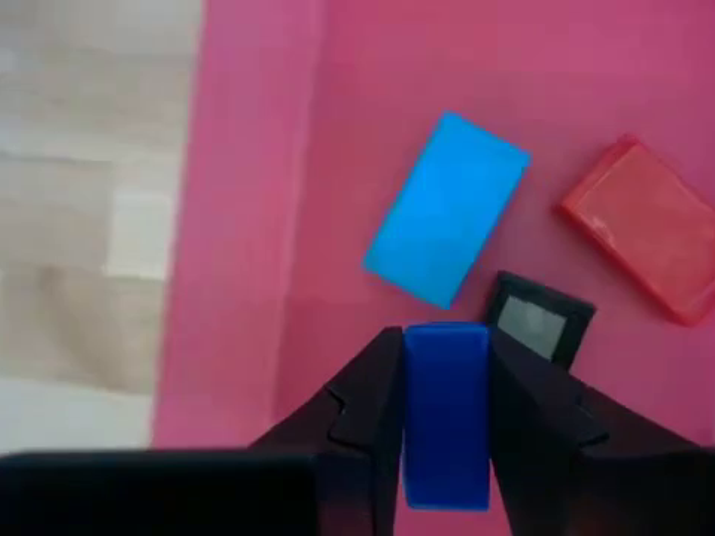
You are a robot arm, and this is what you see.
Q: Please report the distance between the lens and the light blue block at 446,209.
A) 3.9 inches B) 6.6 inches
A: B
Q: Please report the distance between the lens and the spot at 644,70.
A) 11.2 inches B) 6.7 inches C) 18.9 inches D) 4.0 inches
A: B
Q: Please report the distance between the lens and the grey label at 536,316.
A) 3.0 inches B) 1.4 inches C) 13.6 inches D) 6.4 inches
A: D
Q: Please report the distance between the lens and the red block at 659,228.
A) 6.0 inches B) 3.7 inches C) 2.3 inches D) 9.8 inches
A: A
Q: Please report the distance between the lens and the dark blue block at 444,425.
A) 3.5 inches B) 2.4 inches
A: A
